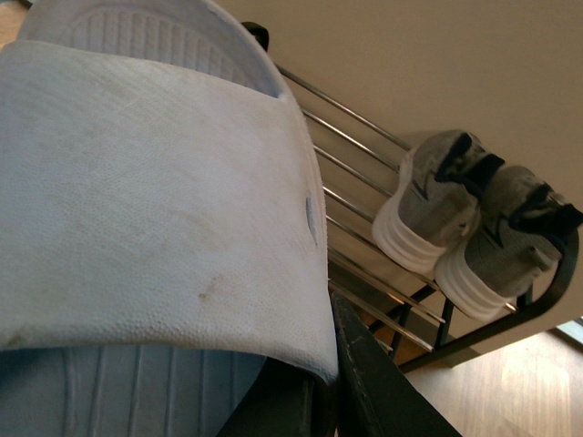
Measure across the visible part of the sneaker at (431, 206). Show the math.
Actual size ≈ 18.2 cm
Opposite edges: (403, 266), (467, 133)
Size in pixels = √((467 - 403)² + (266 - 133)²) = 148 px
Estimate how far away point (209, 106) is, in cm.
7.6
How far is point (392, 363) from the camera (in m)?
0.070
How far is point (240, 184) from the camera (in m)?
0.070
